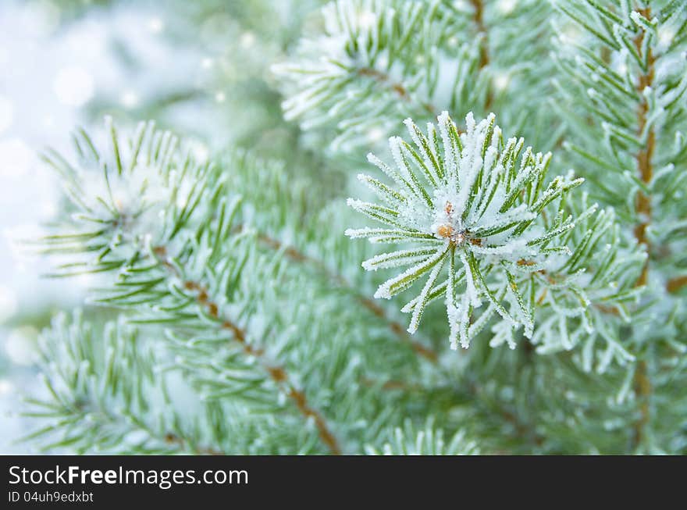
Question: How far away from the viewer does the pine twig near (260, 355) sit?
(A) 16.6 centimetres
(B) 3.8 centimetres
(C) 7.9 centimetres
(D) 34.6 centimetres
Answer: D

